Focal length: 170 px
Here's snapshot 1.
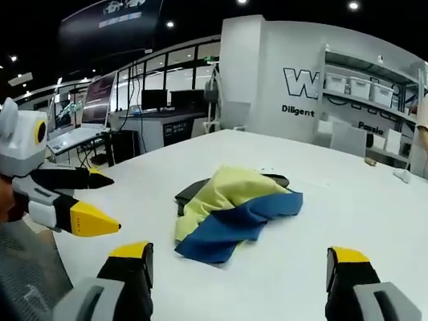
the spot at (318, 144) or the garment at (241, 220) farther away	the spot at (318, 144)
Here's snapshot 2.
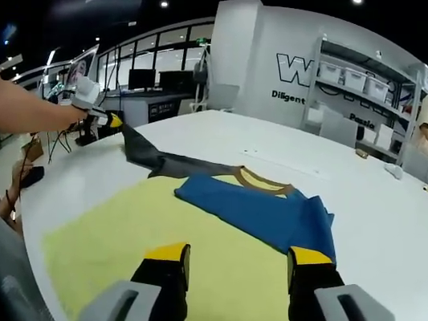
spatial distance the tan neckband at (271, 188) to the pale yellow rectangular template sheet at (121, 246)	0.29 m
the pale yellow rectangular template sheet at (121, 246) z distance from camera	0.18 m
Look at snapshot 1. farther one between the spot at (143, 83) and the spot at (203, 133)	the spot at (143, 83)
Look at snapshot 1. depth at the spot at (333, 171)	0.55 m
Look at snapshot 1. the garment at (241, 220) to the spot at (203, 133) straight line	2.49 m
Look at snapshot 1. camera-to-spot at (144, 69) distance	4.43 m
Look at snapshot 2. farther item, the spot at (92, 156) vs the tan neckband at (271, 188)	the spot at (92, 156)
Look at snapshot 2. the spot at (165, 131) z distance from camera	0.64 m
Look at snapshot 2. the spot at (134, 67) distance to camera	4.07 m
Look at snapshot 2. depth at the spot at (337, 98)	1.91 m
